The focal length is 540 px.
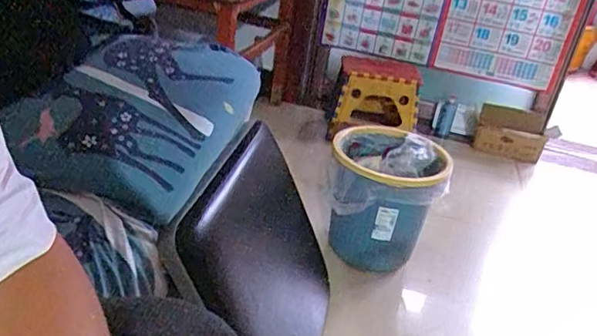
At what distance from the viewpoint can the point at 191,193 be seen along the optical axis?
715 mm

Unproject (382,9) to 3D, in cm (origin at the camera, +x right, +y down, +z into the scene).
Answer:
(34.9, -65.6, 222.0)

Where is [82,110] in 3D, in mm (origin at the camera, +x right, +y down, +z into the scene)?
(-291, -77, 721)

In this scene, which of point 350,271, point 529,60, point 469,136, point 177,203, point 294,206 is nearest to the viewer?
point 177,203

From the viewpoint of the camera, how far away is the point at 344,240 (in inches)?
49.58

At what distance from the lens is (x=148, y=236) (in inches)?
27.16

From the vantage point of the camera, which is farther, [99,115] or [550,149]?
[550,149]

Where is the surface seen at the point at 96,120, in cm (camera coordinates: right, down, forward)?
(-26.9, -6.3, 71.3)

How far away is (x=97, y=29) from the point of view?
892 millimetres

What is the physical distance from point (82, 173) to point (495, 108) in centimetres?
163.7

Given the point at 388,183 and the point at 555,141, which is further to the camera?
the point at 555,141

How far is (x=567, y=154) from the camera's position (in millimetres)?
1931

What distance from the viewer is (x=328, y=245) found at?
1.29 m

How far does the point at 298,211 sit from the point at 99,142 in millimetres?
487

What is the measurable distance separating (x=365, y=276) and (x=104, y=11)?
80.8cm

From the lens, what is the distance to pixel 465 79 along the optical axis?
2.01 m

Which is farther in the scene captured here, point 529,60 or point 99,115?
point 529,60

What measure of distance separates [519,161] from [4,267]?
1.92 meters

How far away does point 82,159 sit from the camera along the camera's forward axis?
0.69m

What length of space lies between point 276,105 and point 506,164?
928 millimetres

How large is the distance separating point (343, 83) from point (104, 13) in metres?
1.20

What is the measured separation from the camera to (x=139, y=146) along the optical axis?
0.70 m

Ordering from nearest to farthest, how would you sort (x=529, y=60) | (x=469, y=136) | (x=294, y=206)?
(x=294, y=206) → (x=529, y=60) → (x=469, y=136)
